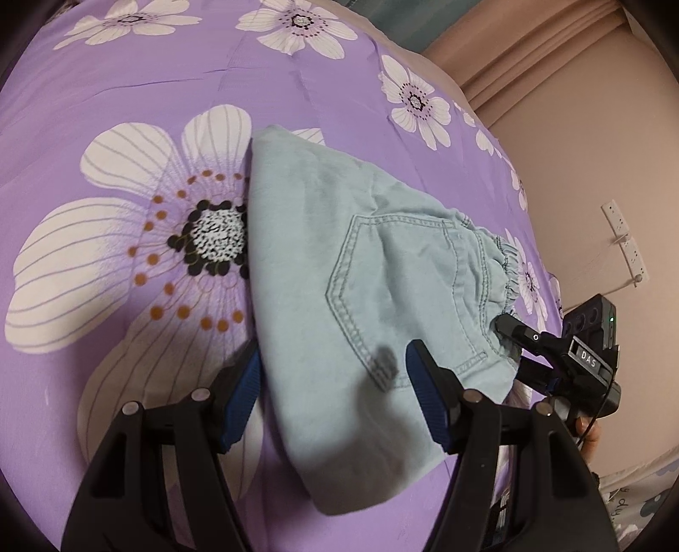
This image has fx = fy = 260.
how far pixel (331, 220) from pixel (529, 204)
Answer in centimetres.
147.2
how far pixel (461, 80) from pixel (448, 329)
Answer in centimetres.
155.2
how far pixel (432, 336) from pixel (525, 204)
Answer in centimetres.
87.3
How far back from the lens is pixel (448, 329)? Answer in centimetres.
15.1
Please determine whether pixel (525, 204) is closer to the camera than pixel (308, 444). Write 1 for yes and 0 for no.
0
